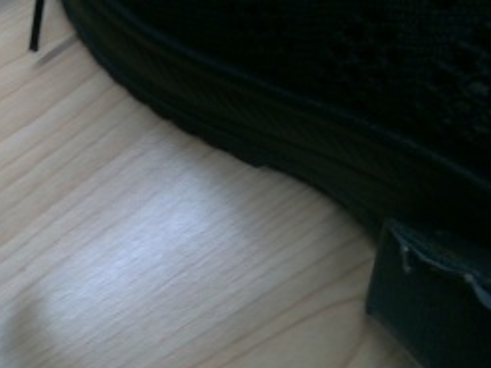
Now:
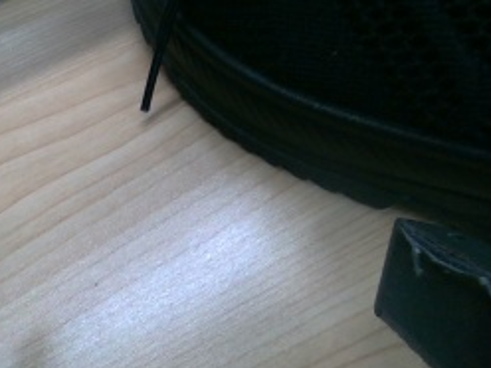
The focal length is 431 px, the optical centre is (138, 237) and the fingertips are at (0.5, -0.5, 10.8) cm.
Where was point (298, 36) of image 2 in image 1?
out of view
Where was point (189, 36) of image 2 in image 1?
out of view
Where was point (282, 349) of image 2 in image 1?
[219, 319]
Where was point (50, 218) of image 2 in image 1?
out of view
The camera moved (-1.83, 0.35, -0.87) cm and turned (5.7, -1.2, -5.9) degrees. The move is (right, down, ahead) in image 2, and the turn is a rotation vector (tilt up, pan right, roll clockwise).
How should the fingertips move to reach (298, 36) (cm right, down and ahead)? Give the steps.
Same point in image 1: out of view, so can't triangulate
Depth ~ 11.2 cm
Right of the camera = (x - centre x) * depth / focal length = (298 - 138) * 11.2 / 431 = 4.2 cm
Down from the camera = (y - centre y) * depth / focal length = (36 - 237) * 11.2 / 431 = -5.2 cm
Offset = (right, down, depth) - fingertips = (4.2, -5.2, 11.2) - (0.5, -0.5, 10.8) = (3.7, -4.7, 0.4) cm
Between the fingers? no
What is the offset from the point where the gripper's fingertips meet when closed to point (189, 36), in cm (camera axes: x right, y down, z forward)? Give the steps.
Same point in image 1: out of view, so can't triangulate
Depth ~ 13.7 cm
Right of the camera = (x - centre x) * depth / focal length = (189 - 138) * 13.7 / 431 = 1.6 cm
Down from the camera = (y - centre y) * depth / focal length = (36 - 237) * 13.7 / 431 = -6.4 cm
Offset = (right, down, depth) - fingertips = (1.6, -6.4, 13.7) - (0.5, -0.5, 10.8) = (1.1, -5.9, 2.9) cm
Between the fingers? no
